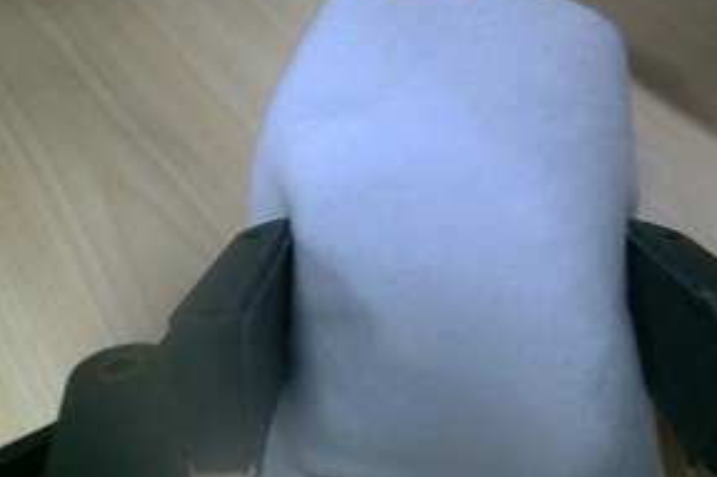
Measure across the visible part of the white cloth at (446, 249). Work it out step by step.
Real size ≈ 5.0 cm
Edge pixels: (293, 258), (622, 239)
Apparent size = √((622 − 293)² + (258 − 239)²) = 330 px
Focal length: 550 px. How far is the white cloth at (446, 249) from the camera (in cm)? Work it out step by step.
Distance = focal length × real size ÷ apparent size = 550 × 5.0 ÷ 330 = 8.3 cm
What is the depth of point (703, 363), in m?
0.065
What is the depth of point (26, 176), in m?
0.150
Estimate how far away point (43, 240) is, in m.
0.142
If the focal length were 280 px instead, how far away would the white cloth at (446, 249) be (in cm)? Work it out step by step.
Distance = focal length × real size ÷ apparent size = 280 × 5.0 ÷ 330 = 4.2 cm
